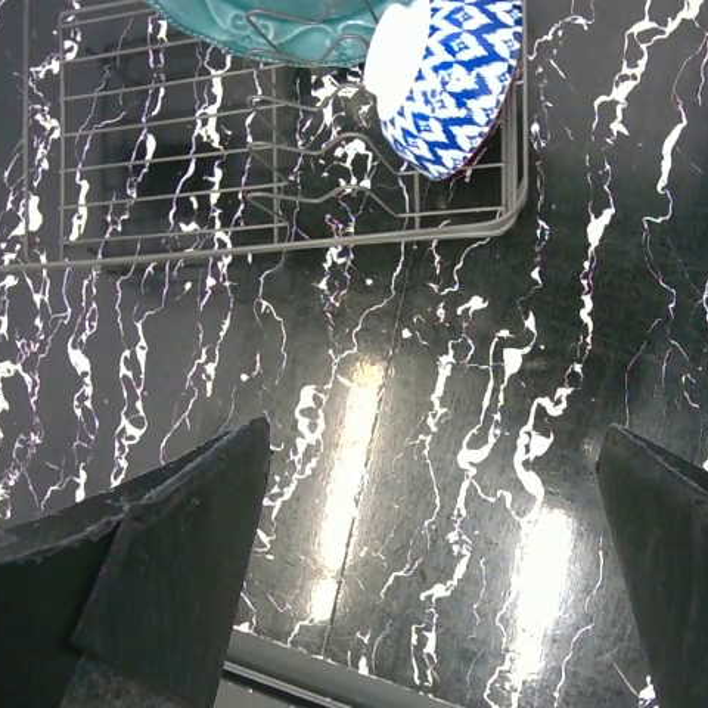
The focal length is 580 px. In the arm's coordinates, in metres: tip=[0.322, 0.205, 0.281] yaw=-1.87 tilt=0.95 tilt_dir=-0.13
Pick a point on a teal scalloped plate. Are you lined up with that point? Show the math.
Teal scalloped plate: at (220, 22)
Going straight down, the gripper lands at: (521, 410)
Gap right in the image ~ -0.190 m
Gap up in the image ~ 0.265 m
Image right, in the arm's axes = (cos(yaw), sin(yaw)) = (cos(-1.87), sin(-1.87)) = (-0.295, -0.956)
Image up, in the arm's axes = (-sin(yaw), cos(yaw)) = (0.956, -0.295)
Move = gap right * image right + gap up * image up = -0.190 * (-0.295, -0.956) + 0.265 * (0.956, -0.295) = (0.309, 0.103) m
Target = tip + move = (0.322, 0.205) + (0.309, 0.103) = (0.631, 0.308) m
Distance to move = sqrt(0.309**2 + 0.103**2) = 0.326 m
Lined up (within 0.02 m)? 0.326 >= 0.02, so no
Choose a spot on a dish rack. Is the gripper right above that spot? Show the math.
Dish rack: at (168, 148)
Going straight down, the gripper lands at: (521, 410)
Gap right in the image ~ -0.283 m
Gap up in the image ~ 0.218 m
Image right, in the arm's axes = (cos(yaw), sin(yaw)) = (cos(-1.87), sin(-1.87)) = (-0.295, -0.956)
Image up, in the arm's axes = (-sin(yaw), cos(yaw)) = (0.956, -0.295)
Move = gap right * image right + gap up * image up = -0.283 * (-0.295, -0.956) + 0.218 * (0.956, -0.295) = (0.292, 0.206) m
Target = tip + move = (0.322, 0.205) + (0.292, 0.206) = (0.614, 0.411) m
Distance to move = sqrt(0.292**2 + 0.206**2) = 0.357 m
Lined up (within 0.02 m)? 0.357 >= 0.02, so no
